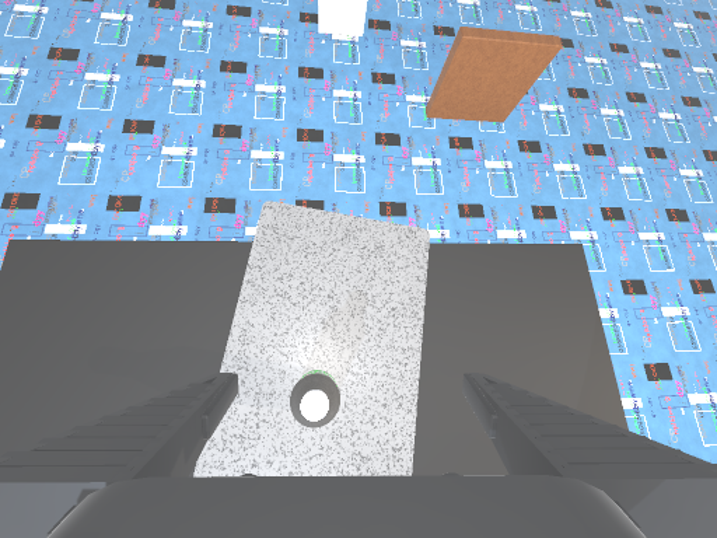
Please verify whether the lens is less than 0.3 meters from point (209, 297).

no

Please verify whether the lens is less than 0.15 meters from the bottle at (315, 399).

no

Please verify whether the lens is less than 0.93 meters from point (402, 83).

no

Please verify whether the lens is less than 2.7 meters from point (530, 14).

yes

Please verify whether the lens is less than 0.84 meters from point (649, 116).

no

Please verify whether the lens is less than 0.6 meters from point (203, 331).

yes

